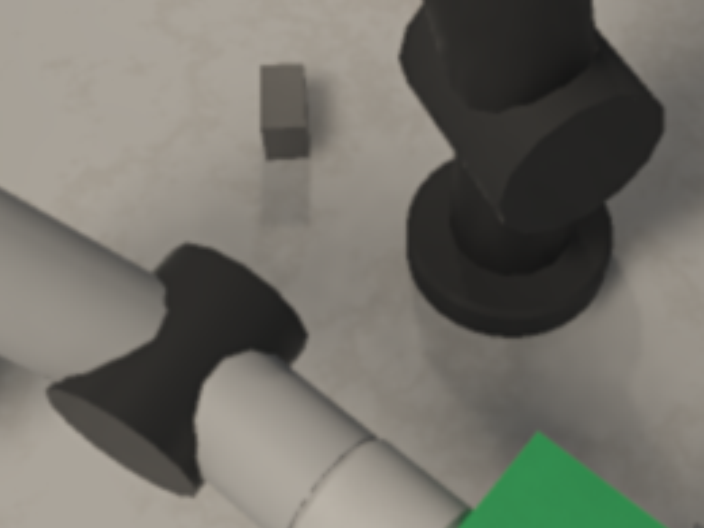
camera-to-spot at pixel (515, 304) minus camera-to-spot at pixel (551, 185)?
10.9 centimeters.
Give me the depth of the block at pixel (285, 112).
75.0 centimeters.
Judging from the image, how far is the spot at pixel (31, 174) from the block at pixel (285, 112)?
18.7 centimeters.
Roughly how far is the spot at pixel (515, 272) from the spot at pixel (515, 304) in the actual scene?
2.3 centimeters.
